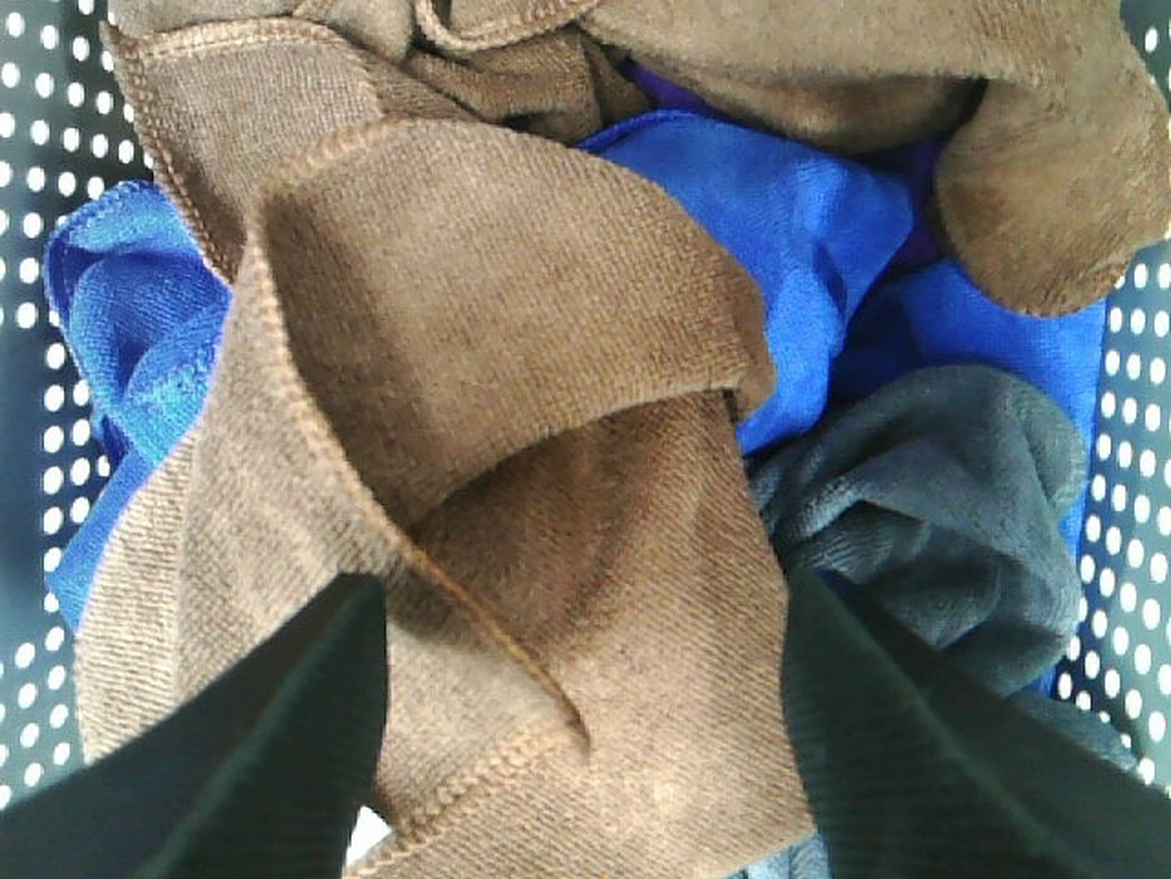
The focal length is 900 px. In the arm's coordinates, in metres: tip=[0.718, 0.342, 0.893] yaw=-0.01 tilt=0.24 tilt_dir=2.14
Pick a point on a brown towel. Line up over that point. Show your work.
Brown towel: at (496, 460)
Spot straight below the gripper: (605, 551)
Gap right in the image ~ -0.016 m
Gap up in the image ~ 0.018 m
Image right, in the arm's axes = (cos(yaw), sin(yaw)) = (cos(-0.01), sin(-0.01)) = (1.000, -0.010)
Image up, in the arm's axes = (-sin(yaw), cos(yaw)) = (0.010, 1.000)
Move = gap right * image right + gap up * image up = -0.016 * (1.000, -0.010) + 0.018 * (0.010, 1.000) = (-0.016, 0.018) m
Target = tip + move = (0.718, 0.342) + (-0.016, 0.018) = (0.702, 0.360) m
Length of the move = sqrt((-0.016)**2 + 0.018**2) = 0.024 m
Lined up already (within 0.02 m)? 0.024 >= 0.02, so no
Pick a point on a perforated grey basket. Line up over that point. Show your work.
Perforated grey basket: at (46, 149)
Spot straight below the gripper: (605, 551)
Gap right in the image ~ -0.131 m
Gap up in the image ~ 0.071 m
Image right, in the arm's axes = (cos(yaw), sin(yaw)) = (cos(-0.01), sin(-0.01)) = (1.000, -0.010)
Image up, in the arm's axes = (-sin(yaw), cos(yaw)) = (0.010, 1.000)
Move = gap right * image right + gap up * image up = -0.131 * (1.000, -0.010) + 0.071 * (0.010, 1.000) = (-0.130, 0.072) m
Target = tip + move = (0.718, 0.342) + (-0.130, 0.072) = (0.588, 0.414) m
Length of the move = sqrt((-0.130)**2 + 0.072**2) = 0.149 m
Lined up already (within 0.02 m)? 0.149 >= 0.02, so no
